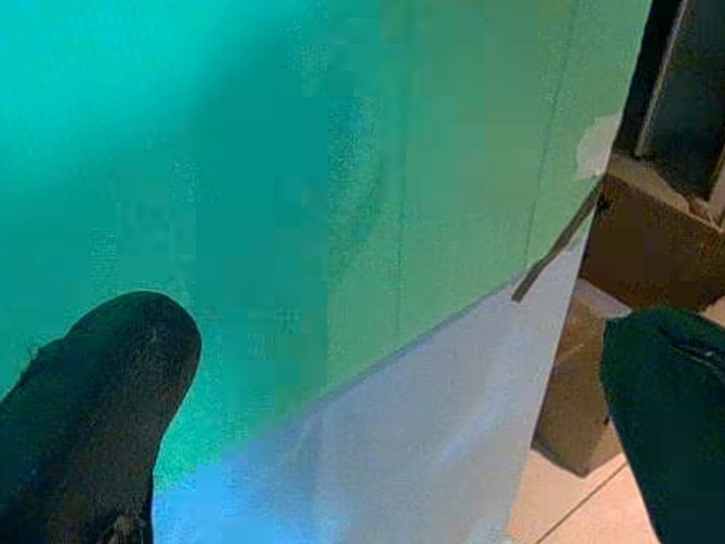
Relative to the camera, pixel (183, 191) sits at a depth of 25.1 centimeters.
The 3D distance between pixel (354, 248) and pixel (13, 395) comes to 27.0 centimeters.
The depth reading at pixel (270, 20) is 23.8 centimeters.
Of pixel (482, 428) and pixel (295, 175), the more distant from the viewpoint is pixel (482, 428).
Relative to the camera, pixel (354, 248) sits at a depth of 33.7 centimeters.
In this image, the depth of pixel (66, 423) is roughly 6.4 centimeters.
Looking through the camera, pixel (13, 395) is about 7.0 centimeters away.
